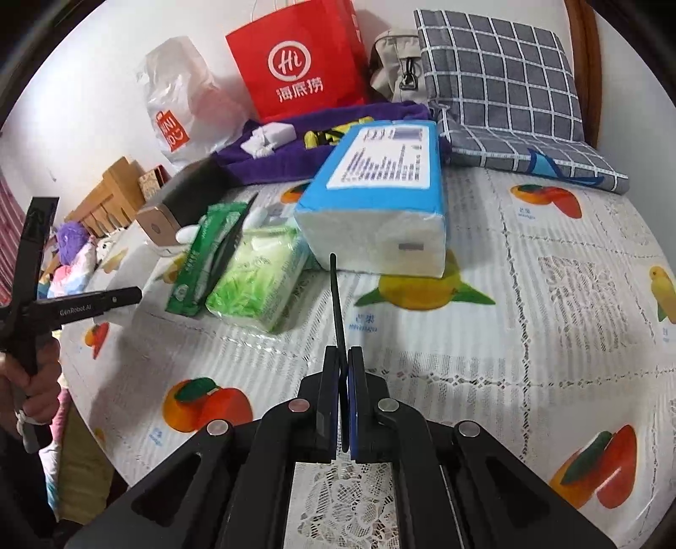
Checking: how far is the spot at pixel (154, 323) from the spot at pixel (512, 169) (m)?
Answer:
0.408 m.
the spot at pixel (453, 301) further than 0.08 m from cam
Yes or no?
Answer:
Yes.
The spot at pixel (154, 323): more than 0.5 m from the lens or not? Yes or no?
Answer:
No.
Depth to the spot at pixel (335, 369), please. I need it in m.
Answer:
0.101 m.
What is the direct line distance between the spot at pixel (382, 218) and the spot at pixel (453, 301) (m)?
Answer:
0.067 m.
